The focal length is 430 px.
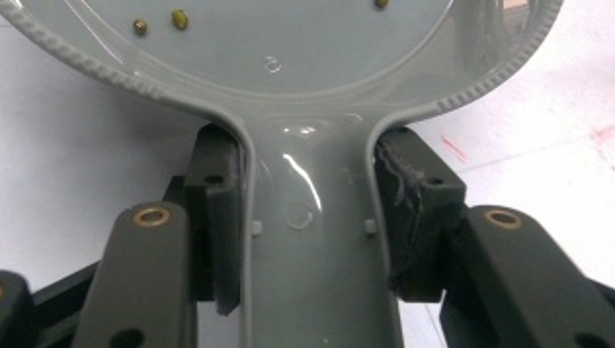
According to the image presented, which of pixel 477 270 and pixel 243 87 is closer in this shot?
pixel 477 270

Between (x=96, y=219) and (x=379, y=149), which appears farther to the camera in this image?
(x=96, y=219)

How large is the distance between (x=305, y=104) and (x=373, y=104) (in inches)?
0.71

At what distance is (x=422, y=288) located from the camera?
0.088m

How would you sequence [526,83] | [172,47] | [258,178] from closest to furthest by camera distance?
[258,178] < [172,47] < [526,83]

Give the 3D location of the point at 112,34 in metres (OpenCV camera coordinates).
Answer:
(-0.053, -0.038, 0.112)

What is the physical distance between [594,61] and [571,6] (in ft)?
0.114

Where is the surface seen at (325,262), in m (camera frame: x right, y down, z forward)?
(0.004, 0.019, 0.090)

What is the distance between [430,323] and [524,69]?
130 mm

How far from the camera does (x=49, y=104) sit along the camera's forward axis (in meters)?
0.133

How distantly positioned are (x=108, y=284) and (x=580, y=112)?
21.4 centimetres

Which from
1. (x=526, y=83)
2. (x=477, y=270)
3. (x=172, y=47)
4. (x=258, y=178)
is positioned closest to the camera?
(x=477, y=270)

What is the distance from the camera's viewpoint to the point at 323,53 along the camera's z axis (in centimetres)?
12.9

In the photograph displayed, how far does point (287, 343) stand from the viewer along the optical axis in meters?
0.082

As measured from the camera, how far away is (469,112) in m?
0.184

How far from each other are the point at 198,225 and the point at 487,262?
2.03 inches

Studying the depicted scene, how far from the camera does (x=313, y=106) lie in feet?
0.372

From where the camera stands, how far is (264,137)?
0.103 metres

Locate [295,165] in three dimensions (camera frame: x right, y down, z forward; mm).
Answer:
(-3, -2, 100)

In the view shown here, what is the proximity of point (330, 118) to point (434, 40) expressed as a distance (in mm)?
52

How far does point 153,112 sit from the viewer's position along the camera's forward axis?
0.468ft

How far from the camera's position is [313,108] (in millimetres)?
112

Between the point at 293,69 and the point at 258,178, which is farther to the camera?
the point at 293,69
